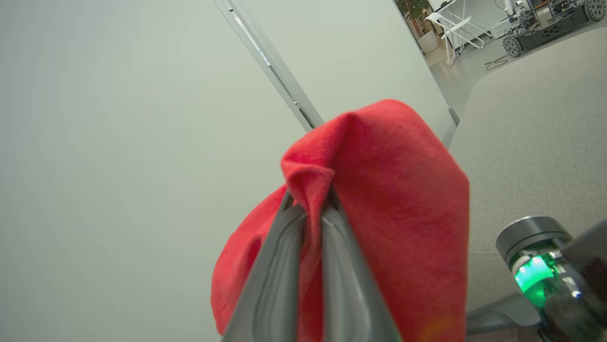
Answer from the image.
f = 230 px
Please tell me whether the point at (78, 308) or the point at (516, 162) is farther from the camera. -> point at (516, 162)
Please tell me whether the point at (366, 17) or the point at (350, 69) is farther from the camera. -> point at (366, 17)
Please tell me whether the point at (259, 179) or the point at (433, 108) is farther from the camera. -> point at (433, 108)
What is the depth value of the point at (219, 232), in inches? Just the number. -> 20.5
